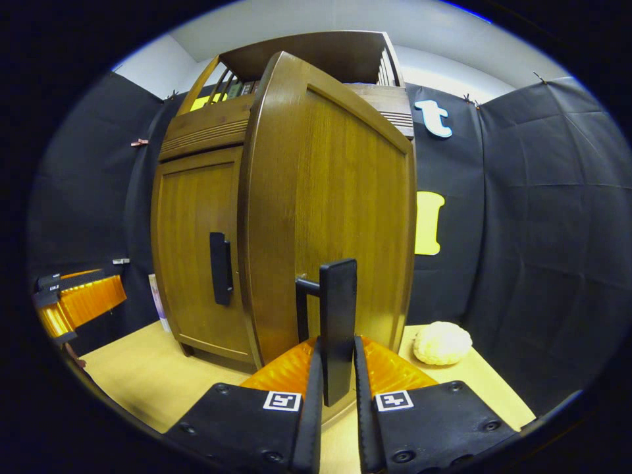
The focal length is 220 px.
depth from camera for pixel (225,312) 0.372 metres
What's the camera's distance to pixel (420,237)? 0.863 metres
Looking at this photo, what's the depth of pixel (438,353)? 0.410 metres
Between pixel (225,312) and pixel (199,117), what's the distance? 0.476 metres
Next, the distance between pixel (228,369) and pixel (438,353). 0.569 metres
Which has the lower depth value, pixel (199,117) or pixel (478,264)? Pixel (199,117)
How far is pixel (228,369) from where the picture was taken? 0.431 metres
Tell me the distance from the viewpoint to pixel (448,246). 0.855 metres
